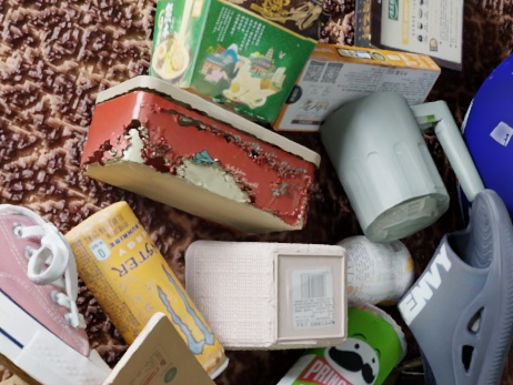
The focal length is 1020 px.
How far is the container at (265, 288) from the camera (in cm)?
80.4
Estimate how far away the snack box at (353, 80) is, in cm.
88.7
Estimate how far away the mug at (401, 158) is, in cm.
88.1
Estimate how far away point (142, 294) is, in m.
0.73
